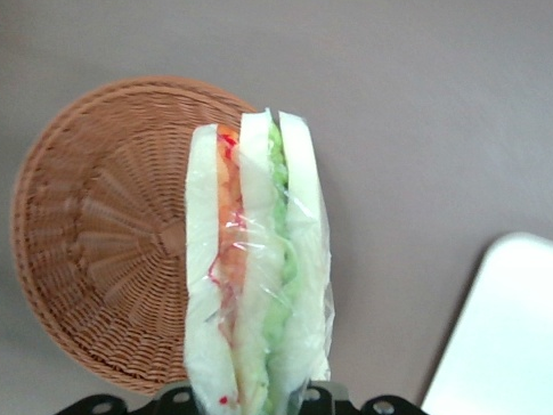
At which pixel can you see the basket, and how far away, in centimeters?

(x=106, y=237), 46.2 centimeters

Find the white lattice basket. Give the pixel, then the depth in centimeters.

not visible

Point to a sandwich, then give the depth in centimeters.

(x=251, y=276), 12.8 centimeters

